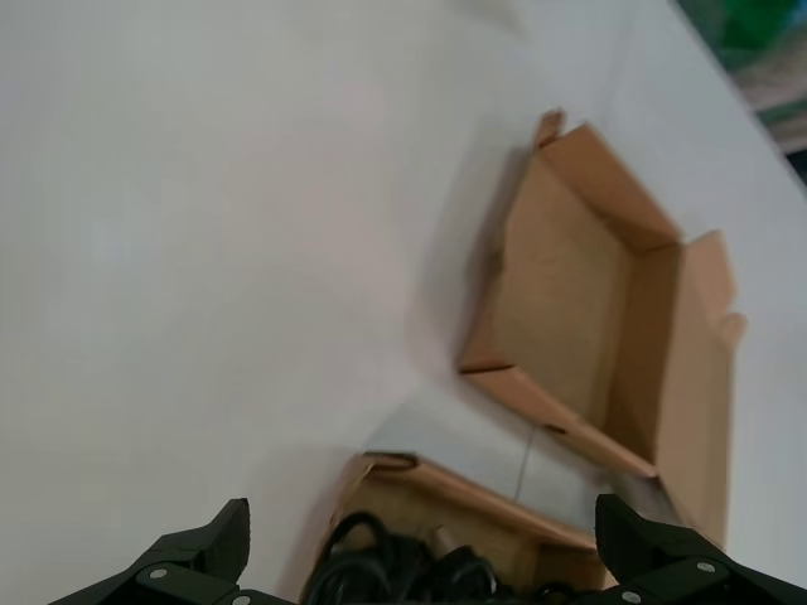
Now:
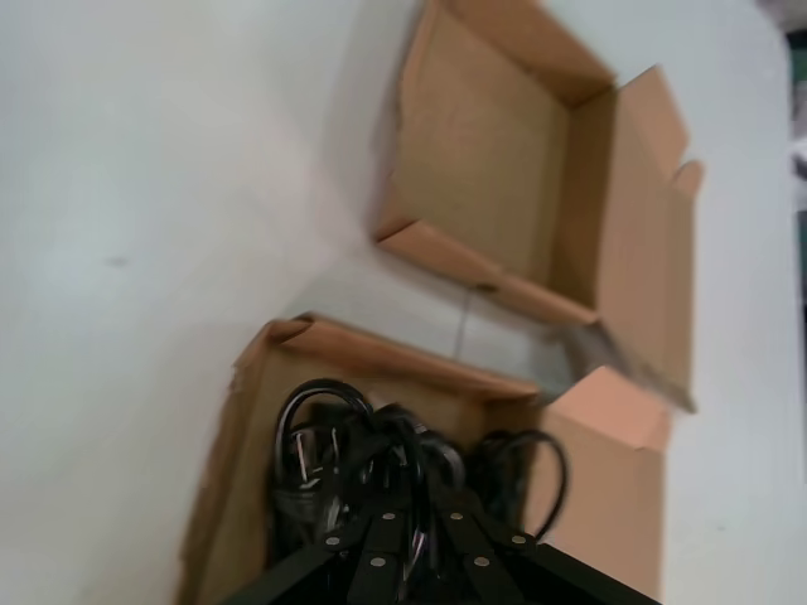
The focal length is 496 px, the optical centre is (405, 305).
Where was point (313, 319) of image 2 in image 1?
[417, 461]
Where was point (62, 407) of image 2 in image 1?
[159, 519]
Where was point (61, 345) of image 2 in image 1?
[169, 454]
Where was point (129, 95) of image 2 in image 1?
[266, 213]
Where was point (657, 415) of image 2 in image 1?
hidden
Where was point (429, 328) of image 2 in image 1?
[495, 461]
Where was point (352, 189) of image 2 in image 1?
[443, 318]
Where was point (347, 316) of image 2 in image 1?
[425, 444]
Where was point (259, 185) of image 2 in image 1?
[364, 308]
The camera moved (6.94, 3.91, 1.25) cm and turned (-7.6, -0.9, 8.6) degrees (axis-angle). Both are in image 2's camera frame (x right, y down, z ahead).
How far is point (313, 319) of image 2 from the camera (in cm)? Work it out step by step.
Match in image 1: (417, 461)
Lens distortion: small
With the camera's turn undone = (417, 461) rotated by (7.6, 0.9, -8.6) degrees = (442, 388)
Parallax in x = 442 - 313 = 129 px
Pixels from centre = 442 - 405 = 37 px
Depth = (focal length * move right - pixels from centre * move ahead) / parallax = (496 * 6.94 - 37 * 1.25) / 129 = (3442.24 - 46.25) / 129 = 3395.99 / 129 = 26.3 cm
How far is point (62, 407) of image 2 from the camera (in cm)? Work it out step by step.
Match in image 1: (159, 519)
Lens distortion: small
With the camera's turn undone = (159, 519) rotated by (7.6, 0.9, -8.6) degrees = (209, 475)
Parallax in x = 209 - 62 = 147 px
Pixels from centre = 209 - 405 = -196 px
Depth = (focal length * move right - pixels from centre * move ahead) / parallax = (496 * 6.94 - (-196) * 1.25) / 147 = (3442.24 - (-245)) / 147 = 3687.24 / 147 = 25.1 cm
